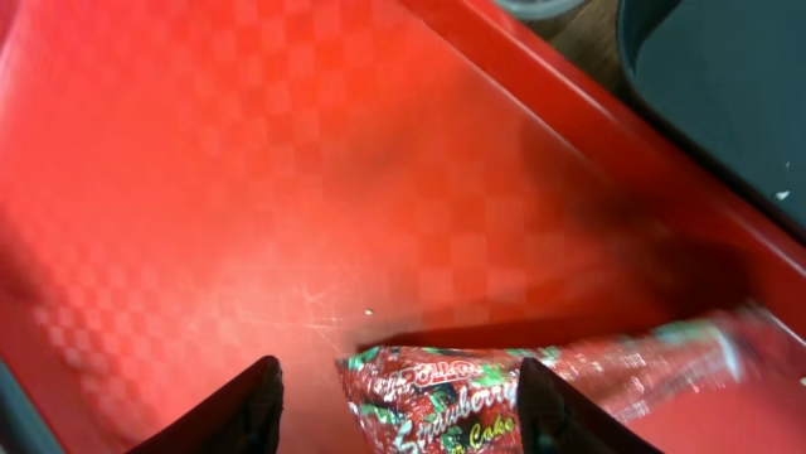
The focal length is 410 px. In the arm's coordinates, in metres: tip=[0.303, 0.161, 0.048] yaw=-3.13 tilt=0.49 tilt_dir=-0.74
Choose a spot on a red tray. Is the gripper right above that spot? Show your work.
Red tray: pixel (295, 165)
Going straight down, the gripper lands at: (456, 307)
Gap right in the picture ≈ -0.069 m
Gap up in the picture ≈ 0.052 m
Picture right, in the arm's axes = (cos(yaw), sin(yaw)) = (cos(-3.13), sin(-3.13)) = (-1.000, -0.012)
Picture up, in the arm's axes = (-sin(yaw), cos(yaw)) = (0.012, -1.000)
Move = gap right · picture right + gap up · picture up = -0.069 · (-1.000, -0.012) + 0.052 · (0.012, -1.000) = (0.070, -0.051) m
New position = tip + move = (0.303, 0.161) + (0.070, -0.051) = (0.373, 0.110) m
Distance to move = √(0.070² + (-0.051)²) = 0.087 m
Lined up (within 0.02 m)? 0.087 ≥ 0.02, so no
